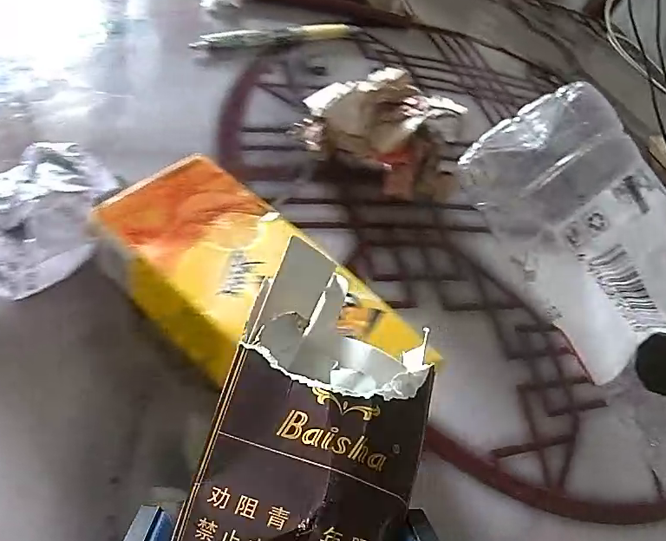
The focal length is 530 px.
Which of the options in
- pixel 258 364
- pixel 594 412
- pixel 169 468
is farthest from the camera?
pixel 594 412

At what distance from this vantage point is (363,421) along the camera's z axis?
10.4cm

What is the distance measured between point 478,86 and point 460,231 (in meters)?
0.183

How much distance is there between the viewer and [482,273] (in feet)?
0.910

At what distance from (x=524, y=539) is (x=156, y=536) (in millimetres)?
166

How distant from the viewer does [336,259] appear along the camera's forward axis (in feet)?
0.837

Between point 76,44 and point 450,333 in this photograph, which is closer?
point 450,333

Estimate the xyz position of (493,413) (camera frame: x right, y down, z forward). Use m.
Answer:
(0.074, 0.062, 0.227)

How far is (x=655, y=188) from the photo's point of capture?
147 millimetres

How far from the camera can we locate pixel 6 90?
11.07 inches

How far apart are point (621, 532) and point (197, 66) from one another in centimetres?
36.6

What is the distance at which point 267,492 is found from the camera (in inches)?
3.82

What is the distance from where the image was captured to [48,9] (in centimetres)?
35.1

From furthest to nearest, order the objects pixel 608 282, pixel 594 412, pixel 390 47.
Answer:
pixel 390 47, pixel 594 412, pixel 608 282

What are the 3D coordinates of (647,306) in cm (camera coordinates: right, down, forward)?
(9.5, 0.6, 14.1)

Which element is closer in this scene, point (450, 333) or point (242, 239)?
point (242, 239)

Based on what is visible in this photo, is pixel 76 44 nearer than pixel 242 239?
No

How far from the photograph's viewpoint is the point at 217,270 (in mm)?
187

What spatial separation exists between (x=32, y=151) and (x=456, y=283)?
20.8 cm

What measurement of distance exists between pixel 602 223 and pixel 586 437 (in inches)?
5.53

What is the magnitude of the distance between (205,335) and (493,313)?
0.152 metres

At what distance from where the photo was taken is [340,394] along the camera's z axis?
0.348 ft

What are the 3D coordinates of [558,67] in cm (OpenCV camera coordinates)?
(24.0, -22.5, 50.6)
